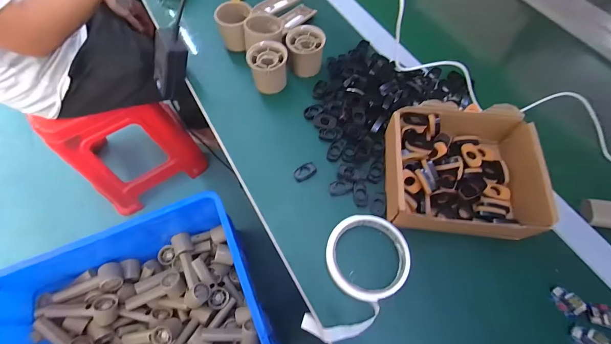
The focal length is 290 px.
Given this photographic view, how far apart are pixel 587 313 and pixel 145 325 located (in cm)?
94.8

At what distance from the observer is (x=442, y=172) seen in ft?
1.199

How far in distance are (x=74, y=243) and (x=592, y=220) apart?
1.035m

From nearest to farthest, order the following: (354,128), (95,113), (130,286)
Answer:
(354,128)
(95,113)
(130,286)

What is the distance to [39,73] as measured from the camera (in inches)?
24.04

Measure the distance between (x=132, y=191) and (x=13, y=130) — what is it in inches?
27.31

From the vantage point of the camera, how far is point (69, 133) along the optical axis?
0.754 meters

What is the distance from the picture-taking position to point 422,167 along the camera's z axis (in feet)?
1.173

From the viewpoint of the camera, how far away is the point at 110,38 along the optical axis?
686mm

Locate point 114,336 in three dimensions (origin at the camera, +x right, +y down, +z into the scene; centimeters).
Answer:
(-51.5, 44.3, 78.8)

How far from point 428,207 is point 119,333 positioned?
0.887 metres

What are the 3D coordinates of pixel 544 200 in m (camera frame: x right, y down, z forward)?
(0.257, 0.031, 0.315)

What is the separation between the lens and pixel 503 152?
38.9 centimetres

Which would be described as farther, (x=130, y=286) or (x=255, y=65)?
(x=130, y=286)

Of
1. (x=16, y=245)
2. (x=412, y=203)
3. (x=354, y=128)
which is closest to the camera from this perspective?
(x=412, y=203)

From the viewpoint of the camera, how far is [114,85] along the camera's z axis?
70.9 centimetres

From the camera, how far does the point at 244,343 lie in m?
0.779

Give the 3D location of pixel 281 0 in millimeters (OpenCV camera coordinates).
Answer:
(-42, -294, 501)

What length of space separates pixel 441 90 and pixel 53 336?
1029 mm

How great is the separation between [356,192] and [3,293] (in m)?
0.867

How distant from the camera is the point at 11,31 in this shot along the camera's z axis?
0.489 metres

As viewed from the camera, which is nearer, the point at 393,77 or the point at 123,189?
the point at 393,77

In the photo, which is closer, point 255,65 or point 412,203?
point 412,203
